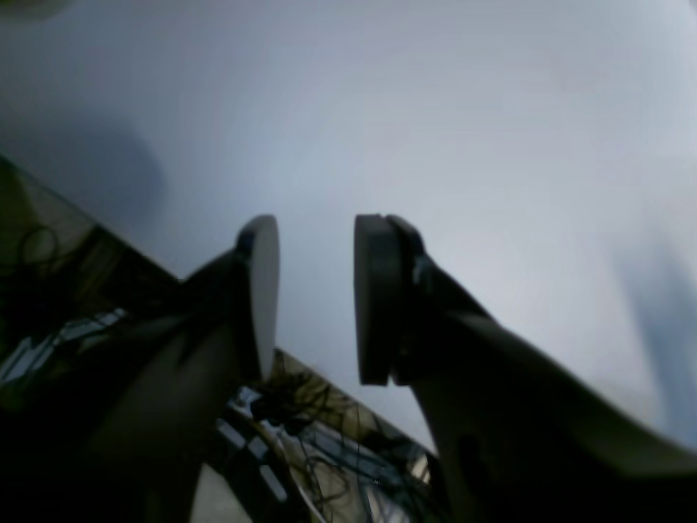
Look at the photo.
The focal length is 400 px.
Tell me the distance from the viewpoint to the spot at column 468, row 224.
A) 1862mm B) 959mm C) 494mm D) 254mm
D

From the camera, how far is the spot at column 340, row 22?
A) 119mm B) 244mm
B

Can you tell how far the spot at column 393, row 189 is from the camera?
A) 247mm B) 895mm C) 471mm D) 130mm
A

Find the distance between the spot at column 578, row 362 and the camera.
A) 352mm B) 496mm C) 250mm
C

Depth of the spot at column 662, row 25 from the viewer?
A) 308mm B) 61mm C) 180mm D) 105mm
A

